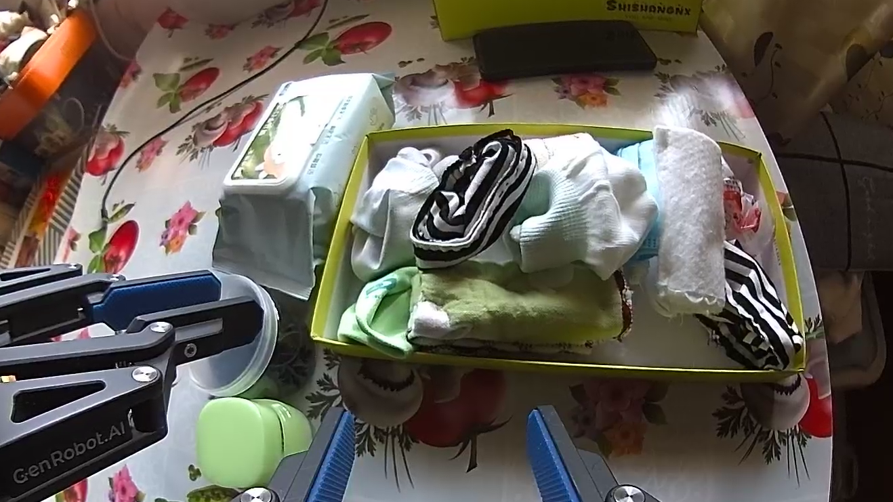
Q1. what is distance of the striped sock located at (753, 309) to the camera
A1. 170 mm

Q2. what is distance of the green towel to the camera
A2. 192 mm

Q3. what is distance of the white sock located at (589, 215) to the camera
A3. 181 mm

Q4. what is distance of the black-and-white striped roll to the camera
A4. 192 mm

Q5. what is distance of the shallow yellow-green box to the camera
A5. 248 mm

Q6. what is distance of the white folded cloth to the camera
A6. 184 mm

